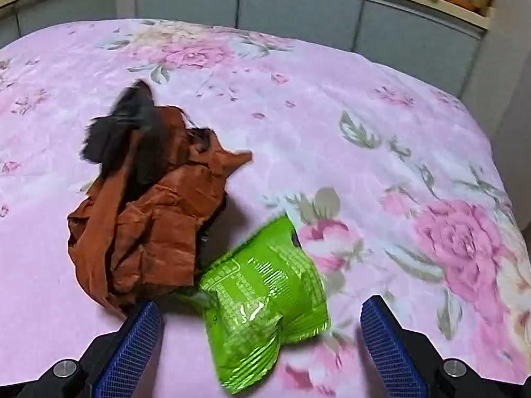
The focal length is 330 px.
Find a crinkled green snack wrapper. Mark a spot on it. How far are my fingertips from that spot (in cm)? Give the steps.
Where the fingertips would meet: at (262, 310), depth ≈ 12.9 cm
Crinkled green snack wrapper: at (262, 302), depth ≈ 10.8 cm
Ahead = object depth − fingertip depth = 10.8 − 12.9 = -2.1 cm
Right of the fingertips ≈ 0.0 cm
Down from the fingertips ≈ -0.9 cm
Total distance = √(ahead² + right² + down²) = √((-2.1)² + 0.0² + (-0.9)²) = 2.3 cm
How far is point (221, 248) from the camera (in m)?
0.150
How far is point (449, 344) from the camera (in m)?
0.118
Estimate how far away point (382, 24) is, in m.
0.777
